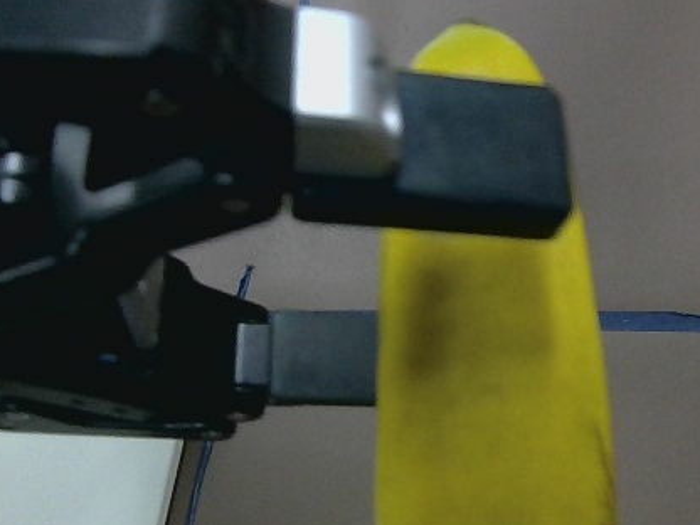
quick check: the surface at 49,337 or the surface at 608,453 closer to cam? the surface at 608,453
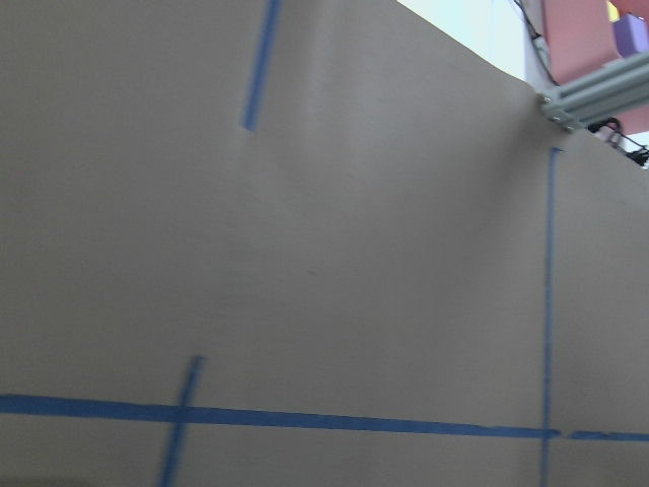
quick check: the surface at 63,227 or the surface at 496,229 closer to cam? the surface at 63,227
